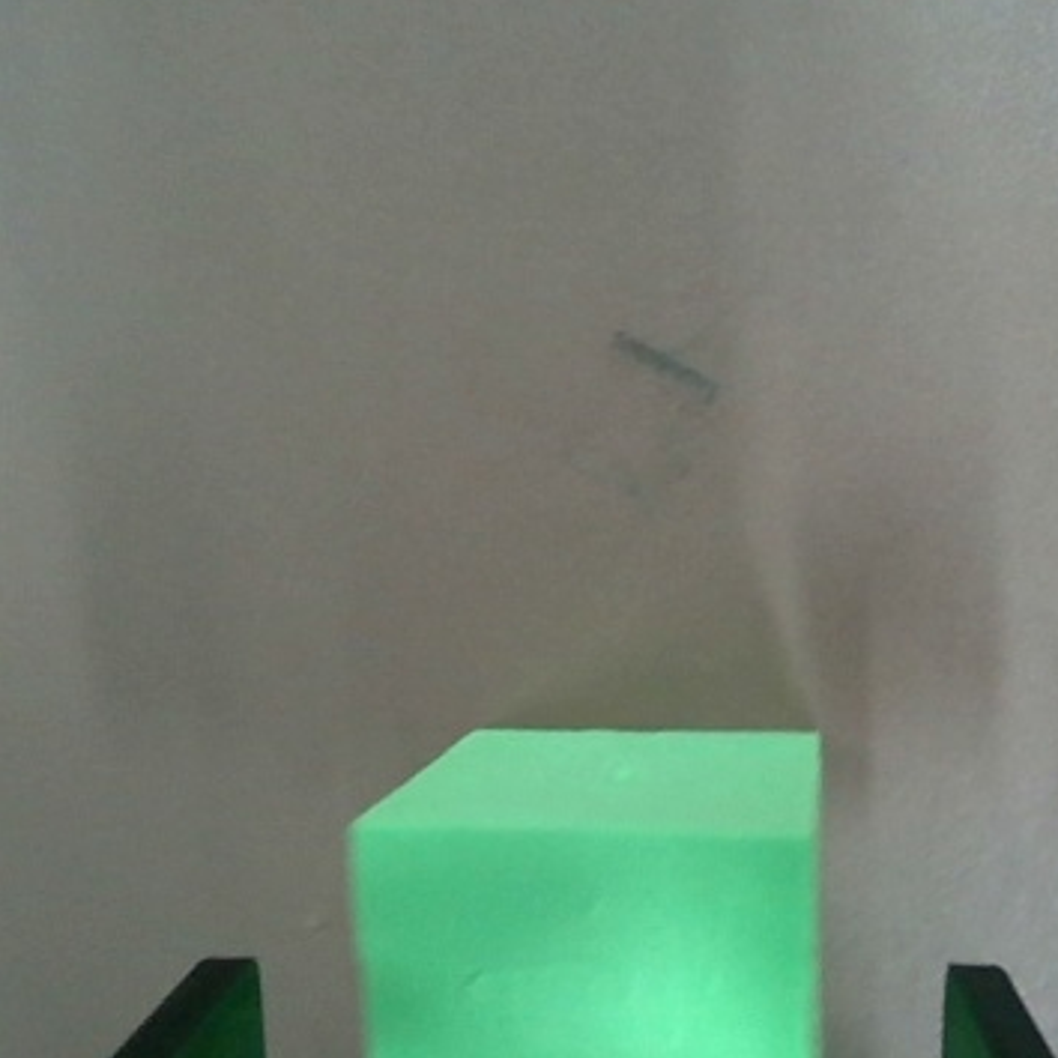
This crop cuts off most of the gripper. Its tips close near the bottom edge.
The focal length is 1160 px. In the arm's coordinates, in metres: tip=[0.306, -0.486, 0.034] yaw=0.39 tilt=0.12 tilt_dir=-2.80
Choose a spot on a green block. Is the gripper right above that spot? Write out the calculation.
Green block: pixel (593, 999)
Spot straight below the gripper: (603, 1030)
Offset right in the picture: about 0.001 m
Offset up in the picture: about 0.011 m
Picture right, in the arm's axes = (cos(yaw), sin(yaw)) = (cos(0.39), sin(0.39)) = (0.925, 0.380)
Picture up, in the arm's axes = (-sin(yaw), cos(yaw)) = (-0.380, 0.925)
Move = offset right * picture right + offset up * picture up = 0.001 * (0.925, 0.380) + 0.011 * (-0.380, 0.925) = (-0.003, 0.011) m
Target = tip + move = (0.306, -0.486) + (-0.003, 0.011) = (0.303, -0.475) m
Length of the move = sqrt((-0.003)^2 + 0.011^2) = 0.011 m
Lined up (within 0.02 m)? 0.011 < 0.02, so yes
